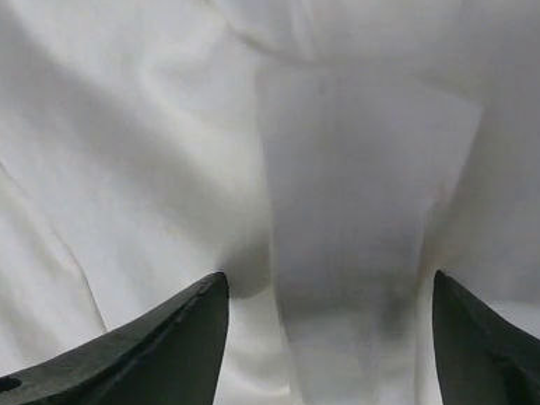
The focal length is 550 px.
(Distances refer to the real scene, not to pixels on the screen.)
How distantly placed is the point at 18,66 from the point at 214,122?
55mm

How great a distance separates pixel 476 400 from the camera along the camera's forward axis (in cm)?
9.0

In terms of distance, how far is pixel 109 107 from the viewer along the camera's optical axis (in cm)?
15.4

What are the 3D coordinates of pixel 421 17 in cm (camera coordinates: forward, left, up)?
(12.6, -3.5, 4.3)

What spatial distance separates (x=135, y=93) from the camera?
0.495 feet

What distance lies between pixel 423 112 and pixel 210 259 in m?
0.074

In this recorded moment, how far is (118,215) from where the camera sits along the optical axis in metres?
0.167

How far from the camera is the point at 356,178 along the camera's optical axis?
14.5cm

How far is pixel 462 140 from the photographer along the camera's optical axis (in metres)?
0.135

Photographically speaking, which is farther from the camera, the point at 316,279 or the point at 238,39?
the point at 316,279

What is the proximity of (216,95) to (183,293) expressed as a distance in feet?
0.167

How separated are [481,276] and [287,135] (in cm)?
6.7

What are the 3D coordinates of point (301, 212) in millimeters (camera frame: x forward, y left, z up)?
(152, -9, -3)

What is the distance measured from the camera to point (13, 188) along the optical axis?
17.3 cm

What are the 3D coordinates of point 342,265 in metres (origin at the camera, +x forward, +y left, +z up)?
(0.155, -0.021, -0.018)

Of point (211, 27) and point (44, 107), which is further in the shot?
point (44, 107)

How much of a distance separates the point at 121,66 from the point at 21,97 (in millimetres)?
32

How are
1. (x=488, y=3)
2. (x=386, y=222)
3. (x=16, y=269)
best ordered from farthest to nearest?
(x=16, y=269) > (x=386, y=222) > (x=488, y=3)

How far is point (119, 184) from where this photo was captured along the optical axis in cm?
16.3

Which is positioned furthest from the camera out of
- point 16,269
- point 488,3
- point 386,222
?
point 16,269

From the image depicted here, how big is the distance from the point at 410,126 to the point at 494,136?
2.2cm

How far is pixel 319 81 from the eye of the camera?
137 millimetres

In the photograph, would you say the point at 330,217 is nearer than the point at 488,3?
No
